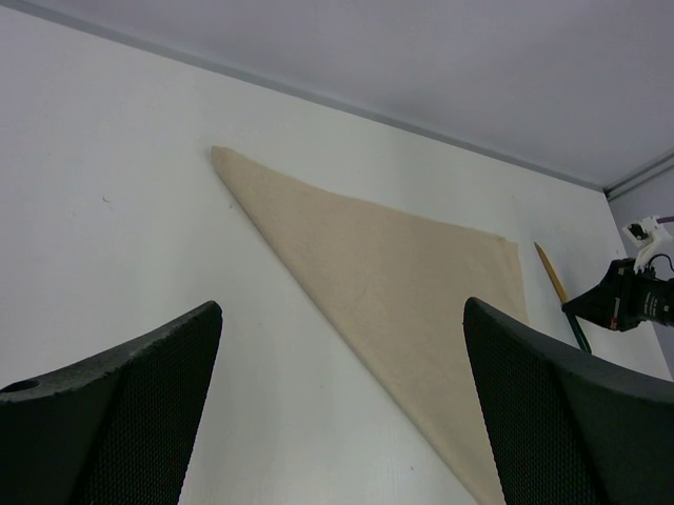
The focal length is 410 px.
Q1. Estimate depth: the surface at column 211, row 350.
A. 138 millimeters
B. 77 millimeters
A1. A.

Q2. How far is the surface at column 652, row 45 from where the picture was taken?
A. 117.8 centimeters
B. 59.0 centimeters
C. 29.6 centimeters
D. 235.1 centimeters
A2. B.

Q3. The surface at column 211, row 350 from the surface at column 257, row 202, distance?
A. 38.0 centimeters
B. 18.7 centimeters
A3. A.

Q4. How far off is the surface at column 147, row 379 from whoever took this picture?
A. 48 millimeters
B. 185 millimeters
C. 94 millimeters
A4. C.

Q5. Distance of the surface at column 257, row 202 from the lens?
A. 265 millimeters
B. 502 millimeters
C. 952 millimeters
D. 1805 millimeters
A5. B.

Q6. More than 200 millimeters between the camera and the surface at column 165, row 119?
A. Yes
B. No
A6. A.

